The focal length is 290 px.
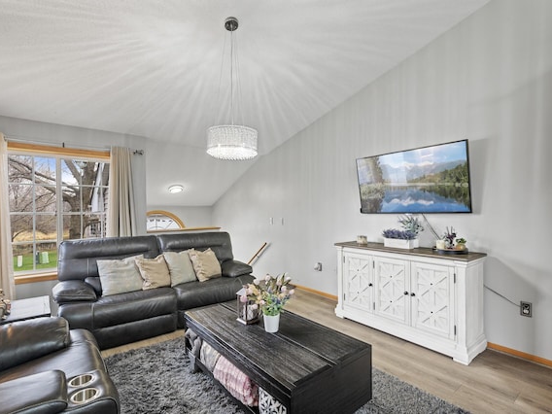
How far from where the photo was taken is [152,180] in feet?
18.5

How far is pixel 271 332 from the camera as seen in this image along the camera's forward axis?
208cm

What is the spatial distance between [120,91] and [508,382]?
15.1ft

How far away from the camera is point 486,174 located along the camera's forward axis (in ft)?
9.36

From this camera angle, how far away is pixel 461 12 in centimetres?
290

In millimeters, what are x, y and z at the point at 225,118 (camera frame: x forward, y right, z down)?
(4343, -736, -1312)

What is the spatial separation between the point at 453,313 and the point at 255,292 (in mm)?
1846

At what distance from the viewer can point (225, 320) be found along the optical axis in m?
2.35

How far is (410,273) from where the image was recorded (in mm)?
2971

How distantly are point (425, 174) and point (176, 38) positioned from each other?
2.85 metres

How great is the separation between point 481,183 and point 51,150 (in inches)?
201

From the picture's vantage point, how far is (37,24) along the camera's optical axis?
2315 mm

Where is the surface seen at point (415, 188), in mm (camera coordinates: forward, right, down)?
(3312, 1566, -212)

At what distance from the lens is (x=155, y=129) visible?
14.5ft

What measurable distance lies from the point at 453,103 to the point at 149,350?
12.8ft

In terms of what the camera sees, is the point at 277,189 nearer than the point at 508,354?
No

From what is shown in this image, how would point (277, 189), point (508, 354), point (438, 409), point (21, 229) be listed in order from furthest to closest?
point (277, 189), point (21, 229), point (508, 354), point (438, 409)

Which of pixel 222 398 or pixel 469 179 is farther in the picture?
pixel 469 179

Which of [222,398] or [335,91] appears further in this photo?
[335,91]

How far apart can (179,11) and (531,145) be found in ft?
10.5

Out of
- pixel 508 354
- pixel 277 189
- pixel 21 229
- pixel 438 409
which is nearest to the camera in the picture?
pixel 438 409

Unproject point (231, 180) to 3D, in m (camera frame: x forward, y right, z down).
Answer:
(6.47, -0.97, -0.59)

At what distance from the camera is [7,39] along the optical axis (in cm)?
240
